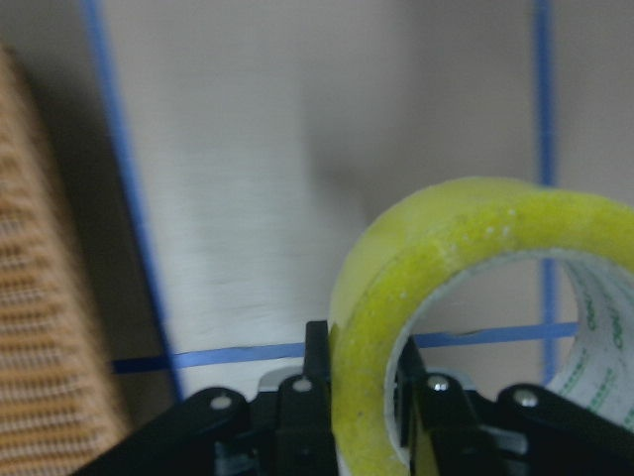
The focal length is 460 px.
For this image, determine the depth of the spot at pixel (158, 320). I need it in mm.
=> 289
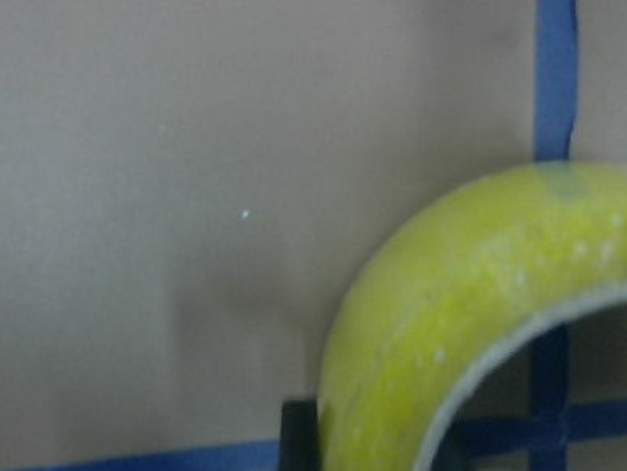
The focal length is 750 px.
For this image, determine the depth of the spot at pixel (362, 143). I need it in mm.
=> 164
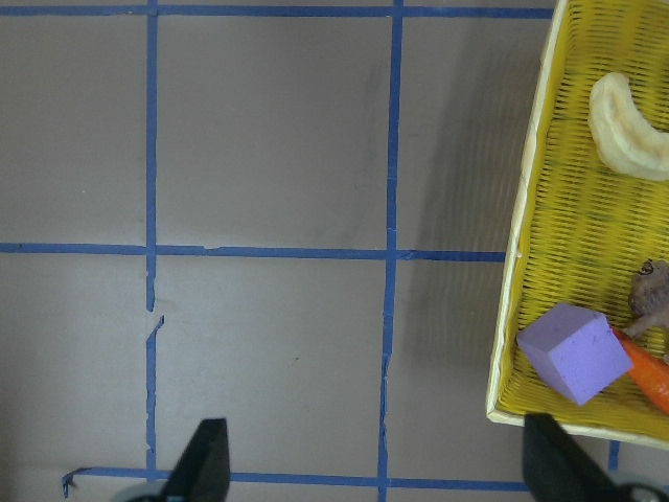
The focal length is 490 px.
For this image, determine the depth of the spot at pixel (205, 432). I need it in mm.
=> 135
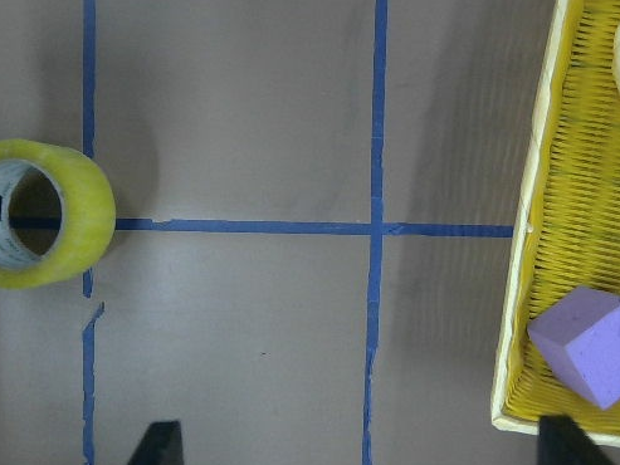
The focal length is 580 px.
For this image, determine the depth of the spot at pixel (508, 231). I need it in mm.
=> 482
